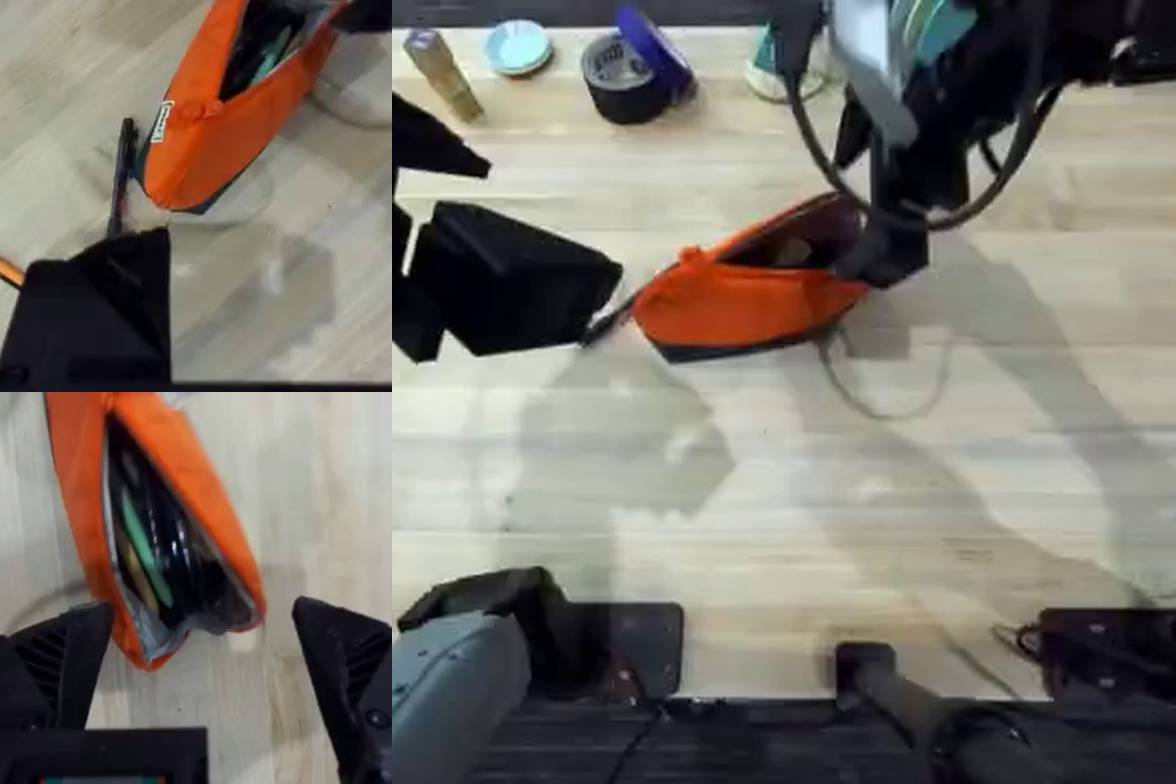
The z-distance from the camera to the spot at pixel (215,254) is 18.5in.
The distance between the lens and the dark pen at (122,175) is 18.4in.
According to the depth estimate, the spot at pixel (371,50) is 19.8in from the camera.
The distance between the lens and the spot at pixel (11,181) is 18.4in.
